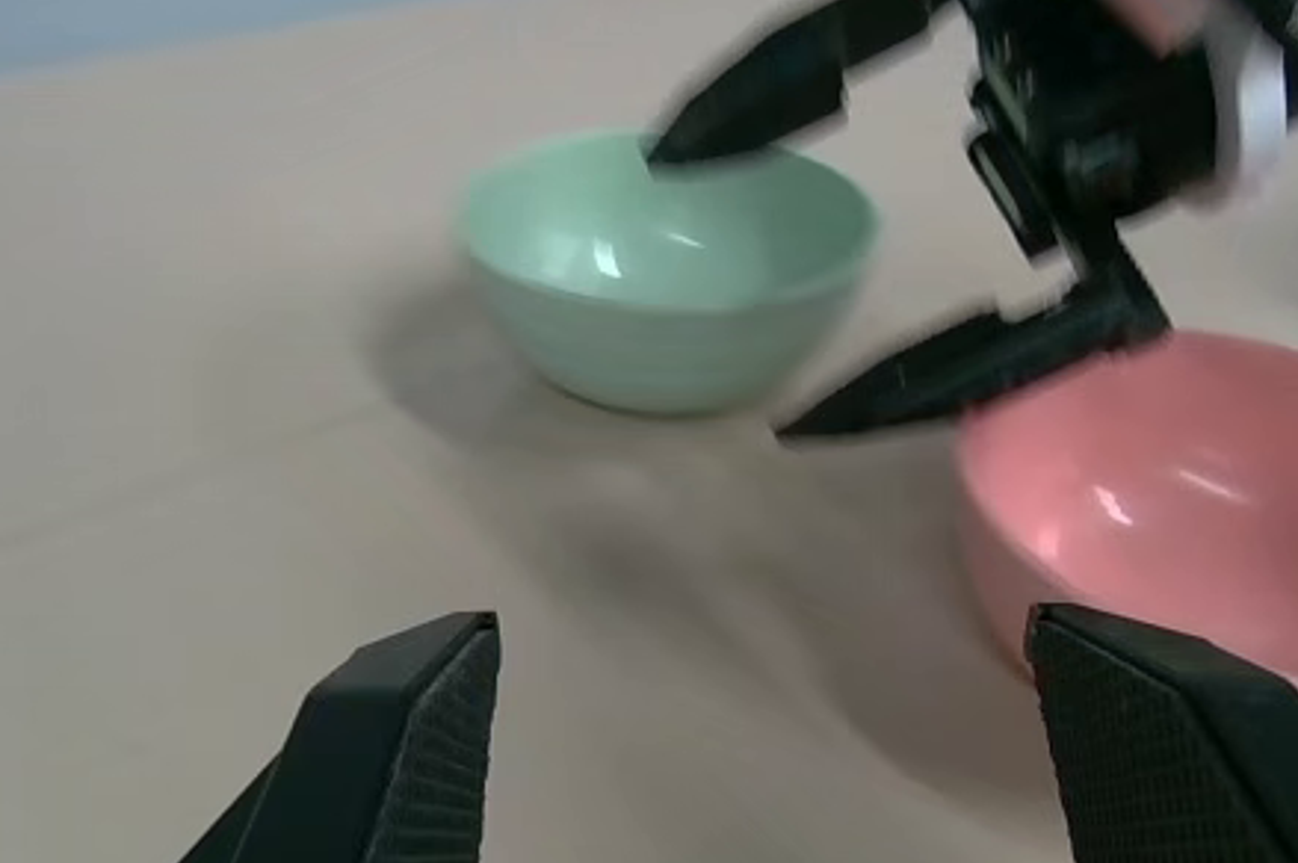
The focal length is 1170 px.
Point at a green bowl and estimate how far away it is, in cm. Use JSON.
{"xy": [666, 264], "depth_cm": 40.0}
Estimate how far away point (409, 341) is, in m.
0.403
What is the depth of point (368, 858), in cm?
6.5
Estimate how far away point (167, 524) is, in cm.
32.8
